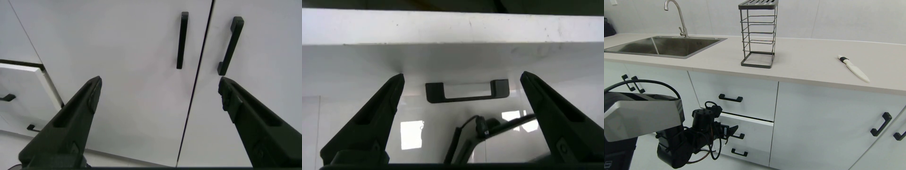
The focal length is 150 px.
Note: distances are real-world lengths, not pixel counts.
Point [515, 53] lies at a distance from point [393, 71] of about 9 centimetres.
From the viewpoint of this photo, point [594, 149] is 7 centimetres away.
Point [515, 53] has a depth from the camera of 10 centimetres.
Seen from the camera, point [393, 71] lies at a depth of 12 centimetres.
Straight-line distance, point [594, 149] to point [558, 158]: 3 centimetres.
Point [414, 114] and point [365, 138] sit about 16 centimetres from each other.
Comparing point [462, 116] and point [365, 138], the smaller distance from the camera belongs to point [365, 138].
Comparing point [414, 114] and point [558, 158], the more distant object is point [414, 114].
